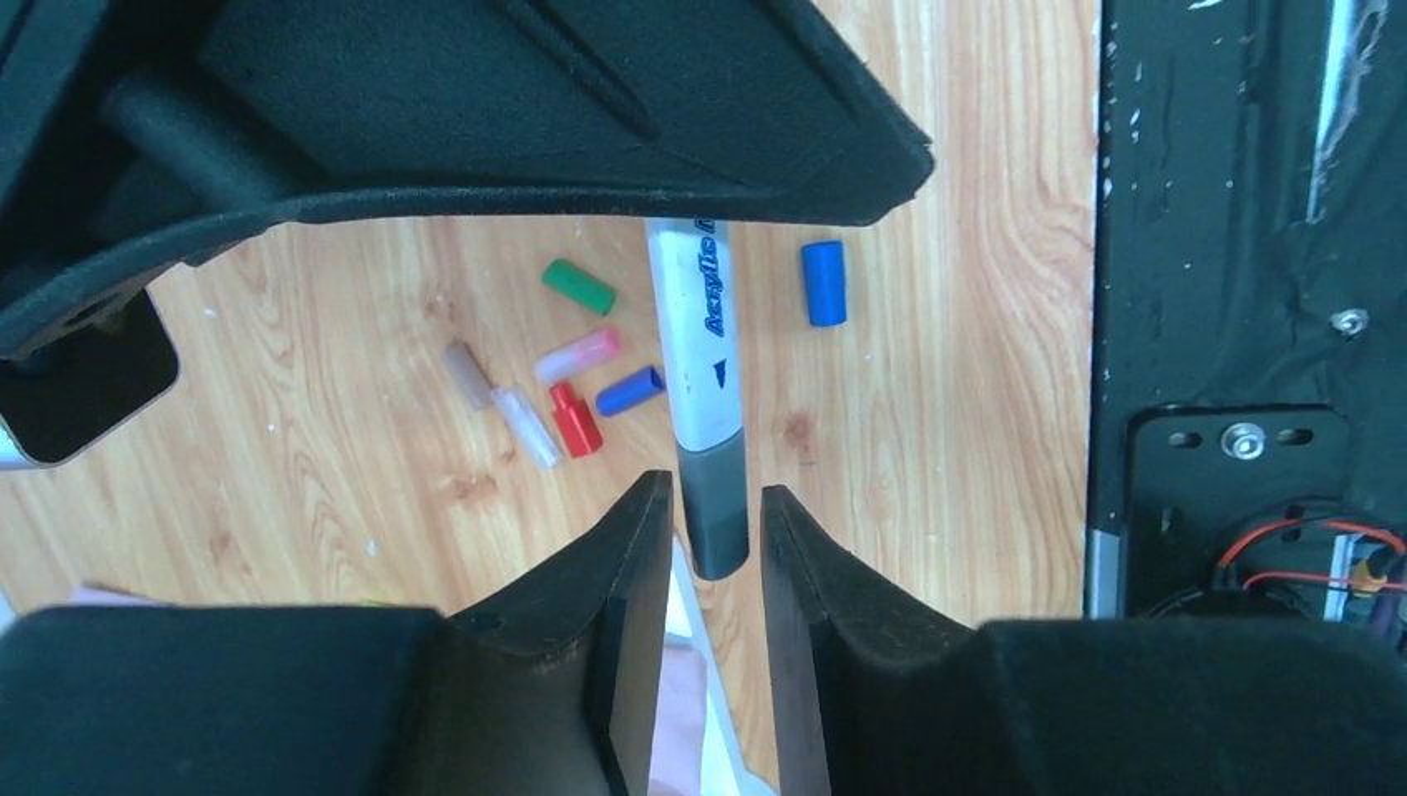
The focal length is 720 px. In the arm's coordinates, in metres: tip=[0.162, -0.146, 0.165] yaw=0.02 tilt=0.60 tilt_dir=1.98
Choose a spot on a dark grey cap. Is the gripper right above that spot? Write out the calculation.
Dark grey cap: at (717, 528)
Spot straight below the gripper: (712, 494)
Error right in the picture ~ 0.006 m
Error up in the picture ~ 0.002 m
Picture right, in the arm's axes = (cos(yaw), sin(yaw)) = (cos(0.02), sin(0.02)) = (1.000, 0.020)
Picture up, in the arm's axes = (-sin(yaw), cos(yaw)) = (-0.020, 1.000)
Move = error right * picture right + error up * picture up = 0.006 * (1.000, 0.020) + 0.002 * (-0.020, 1.000) = (0.006, 0.002) m
New position = tip + move = (0.162, -0.146) + (0.006, 0.002) = (0.168, -0.144) m
Distance to move = sqrt(0.006**2 + 0.002**2) = 0.006 m
Lined up (within 0.02 m)? 0.006 < 0.02, so yes
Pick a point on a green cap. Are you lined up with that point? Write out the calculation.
Green cap: at (581, 286)
Spot straight below the gripper: (712, 494)
Error right in the picture ~ -0.098 m
Error up in the picture ~ 0.016 m
Picture right, in the arm's axes = (cos(yaw), sin(yaw)) = (cos(0.02), sin(0.02)) = (1.000, 0.020)
Picture up, in the arm's axes = (-sin(yaw), cos(yaw)) = (-0.020, 1.000)
Move = error right * picture right + error up * picture up = -0.098 * (1.000, 0.020) + 0.016 * (-0.020, 1.000) = (-0.098, 0.014) m
New position = tip + move = (0.162, -0.146) + (-0.098, 0.014) = (0.064, -0.132) m
Distance to move = sqrt((-0.098)**2 + 0.014**2) = 0.099 m
Lined up (within 0.02 m)? 0.099 >= 0.02, so no
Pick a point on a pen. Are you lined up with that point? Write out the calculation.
Pen: at (697, 332)
Spot straight below the gripper: (712, 494)
Error right in the picture ~ 0.005 m (measured parallel to the ground, though from here the point appears left of the landing spot)
Error up in the picture ~ 0.041 m
Picture right, in the arm's axes = (cos(yaw), sin(yaw)) = (cos(0.02), sin(0.02)) = (1.000, 0.020)
Picture up, in the arm's axes = (-sin(yaw), cos(yaw)) = (-0.020, 1.000)
Move = error right * picture right + error up * picture up = 0.005 * (1.000, 0.020) + 0.041 * (-0.020, 1.000) = (0.004, 0.041) m
New position = tip + move = (0.162, -0.146) + (0.004, 0.041) = (0.166, -0.105) m
Distance to move = sqrt(0.004**2 + 0.041**2) = 0.041 m
Lined up (within 0.02 m)? 0.041 >= 0.02, so no
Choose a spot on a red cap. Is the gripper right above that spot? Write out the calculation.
Red cap: at (574, 420)
Spot straight below the gripper: (712, 494)
Error right in the picture ~ -0.104 m
Error up in the picture ~ -0.044 m (measured parallel to the ground, though from here the point appears above the landing spot)
Picture right, in the arm's axes = (cos(yaw), sin(yaw)) = (cos(0.02), sin(0.02)) = (1.000, 0.020)
Picture up, in the arm's axes = (-sin(yaw), cos(yaw)) = (-0.020, 1.000)
Move = error right * picture right + error up * picture up = -0.104 * (1.000, 0.020) + (-0.044) * (-0.020, 1.000) = (-0.103, -0.046) m
New position = tip + move = (0.162, -0.146) + (-0.103, -0.046) = (0.059, -0.192) m
Distance to move = sqrt((-0.103)**2 + (-0.046)**2) = 0.113 m
Lined up (within 0.02 m)? 0.113 >= 0.02, so no
